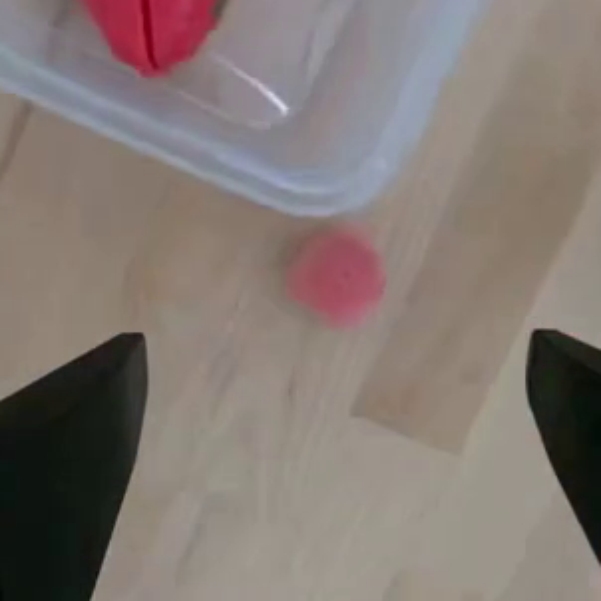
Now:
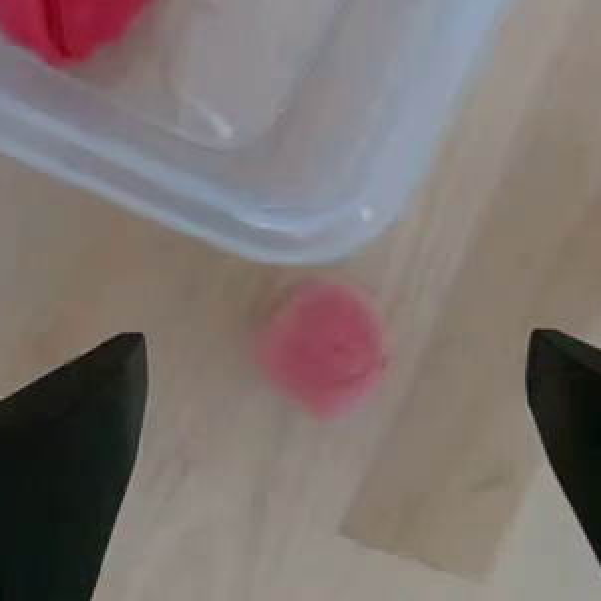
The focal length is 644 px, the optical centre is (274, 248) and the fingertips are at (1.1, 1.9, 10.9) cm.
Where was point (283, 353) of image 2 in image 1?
[307, 282]
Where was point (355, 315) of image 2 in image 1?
[361, 253]
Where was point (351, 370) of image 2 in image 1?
[359, 291]
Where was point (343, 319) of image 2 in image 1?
[352, 256]
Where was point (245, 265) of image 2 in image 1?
[279, 218]
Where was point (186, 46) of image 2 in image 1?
[236, 50]
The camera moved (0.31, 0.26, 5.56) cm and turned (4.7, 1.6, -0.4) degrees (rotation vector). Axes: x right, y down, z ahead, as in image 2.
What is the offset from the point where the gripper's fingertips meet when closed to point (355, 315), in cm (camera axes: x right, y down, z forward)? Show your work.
Match in image 1: (361, 253)
Lens distortion: small
With the camera's turn undone = (361, 253) rotated by (-4.7, -1.6, 0.4) degrees = (343, 306)
Disparity in x = 343 - 355 = -12 px
Pixels from centre = 343 - 274 = 69 px
Depth = (focal length * move right - pixels from centre * move ahead) / disparity = (644 * 0.31 - 69 * 5.56) / (-12) = (199.64 - 383.64) / (-12) = -184 / (-12) = 15.3 cm
Right of the camera = (x - centre x) * depth / focal length = (355 - 274) * 15.3 / 644 = 1.9 cm
Down from the camera = (y - centre y) * depth / focal length = (315 - 248) * 15.3 / 644 = 1.6 cm
From the fingertips = (right, down, depth) - fingertips = (1.9, 1.6, 15.3) - (1.1, 1.9, 10.9) = (0.8, -0.3, 4.4) cm
Between the fingers? no
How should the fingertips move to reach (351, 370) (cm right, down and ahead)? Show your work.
Match in image 1: (359, 291)
Lens distortion: small
With the camera's turn undone = (359, 291) rotated by (-4.7, -1.6, 0.4) degrees = (341, 345)
Disparity in y = 345 - 370 = -25 px
Pixels from centre = 345 - 248 = 97 px
Depth = (focal length * move down - pixels from centre * move ahead) / disparity = (644 * 0.26 - 97 * 5.56) / (-25) = (167.44 - 539.32) / (-25) = -371.88 / (-25) = 14.9 cm
Right of the camera = (x - centre x) * depth / focal length = (351 - 274) * 14.9 / 644 = 1.8 cm
Down from the camera = (y - centre y) * depth / focal length = (370 - 248) * 14.9 / 644 = 2.8 cm
From the fingertips = (right, down, depth) - fingertips = (1.8, 2.8, 14.9) - (1.1, 1.9, 10.9) = (0.7, 0.9, 4.0) cm
Between the fingers? no
